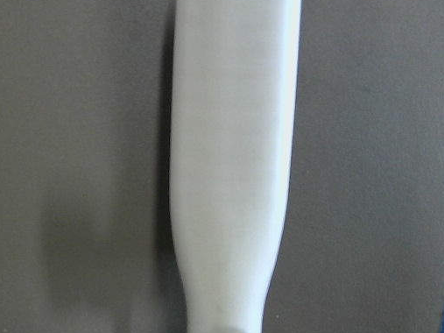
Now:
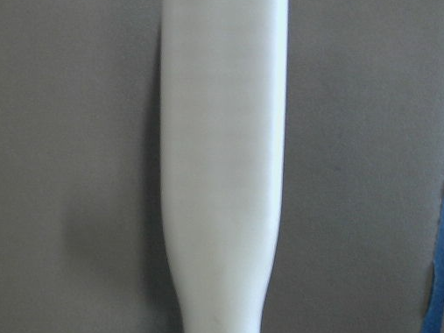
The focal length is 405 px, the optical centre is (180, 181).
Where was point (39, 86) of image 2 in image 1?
out of view
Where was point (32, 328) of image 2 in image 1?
[23, 266]
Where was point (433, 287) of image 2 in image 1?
out of view
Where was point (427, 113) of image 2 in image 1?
out of view
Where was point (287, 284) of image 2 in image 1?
[307, 221]
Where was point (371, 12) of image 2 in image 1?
out of view
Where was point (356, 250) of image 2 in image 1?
[386, 183]
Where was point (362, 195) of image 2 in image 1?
[394, 122]
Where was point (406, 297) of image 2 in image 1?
[439, 237]
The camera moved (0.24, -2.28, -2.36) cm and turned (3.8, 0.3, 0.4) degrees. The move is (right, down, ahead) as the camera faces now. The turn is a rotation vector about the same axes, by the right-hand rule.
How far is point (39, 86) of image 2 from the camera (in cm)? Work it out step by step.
Same point in image 1: out of view, so can't triangulate
Depth by eye ≈ 20.9 cm
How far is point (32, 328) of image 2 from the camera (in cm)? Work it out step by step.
Same point in image 1: (23, 266)
Lens distortion: small
Without the rotation = (23, 266) rotated by (-3.8, -0.3, -0.4) degrees = (19, 296)
Parallax in y = 296 - 328 = -32 px
Pixels from centre = 296 - 181 = 115 px
Depth = (focal length * move down - pixels from centre * move ahead) / parallax = (405 * (-2.28) - 115 * (-2.36)) / (-32) = (-923.4 - (-271.4)) / (-32) = -652 / (-32) = 20.4 cm
